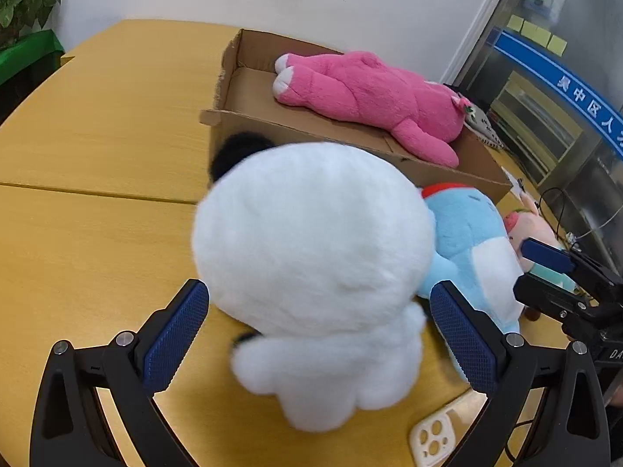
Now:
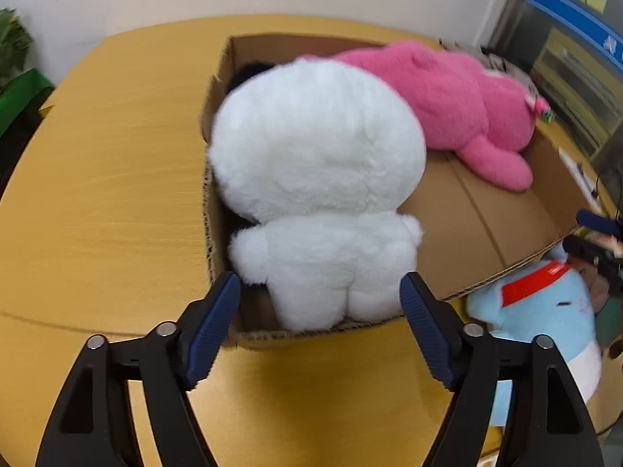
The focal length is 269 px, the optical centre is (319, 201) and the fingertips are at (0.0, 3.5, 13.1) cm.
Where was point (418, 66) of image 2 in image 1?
[365, 64]
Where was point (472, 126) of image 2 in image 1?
[402, 110]
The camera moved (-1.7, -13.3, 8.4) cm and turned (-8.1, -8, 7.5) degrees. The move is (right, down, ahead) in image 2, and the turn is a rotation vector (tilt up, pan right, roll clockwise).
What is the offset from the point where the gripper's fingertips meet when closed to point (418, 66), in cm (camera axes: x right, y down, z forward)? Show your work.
In image 1: (365, 64)
Lens distortion: too large to triangulate
Depth ≈ 24.3 cm
Right of the camera ≈ 10.4 cm
Down from the camera ≈ -14.2 cm
Offset = (right, down, depth) - fingertips = (10.4, -14.2, 24.3) - (0.0, 3.5, 13.1) = (10.4, -17.7, 11.2) cm
Is that point where the fingertips would close? no
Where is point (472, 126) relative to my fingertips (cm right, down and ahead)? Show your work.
In image 1: (402, 110)
Lens distortion: large, but it mostly cancels out here
Corrected for the turn = (402, 110) rotated by (8.1, 8, -7.5) degrees = (435, 44)
Shift in y = 44 - 126 = -82 px
Pixels from centre = 44 - 201 = -157 px
Depth = (focal length × move down - pixels from centre × move ahead) / shift = (269 × (-13.3) - (-157) × 8.4) / (-82) = (-3577.7 - (-1318.8)) / (-82) = -2258.9 / (-82) = 27.5 cm
Right of the camera ≈ 18.2 cm
Down from the camera ≈ -9.0 cm
Offset = (right, down, depth) - fingertips = (18.2, -9.0, 27.5) - (0.0, 3.5, 13.1) = (18.2, -12.5, 14.4) cm
Is that point where the fingertips would close? no
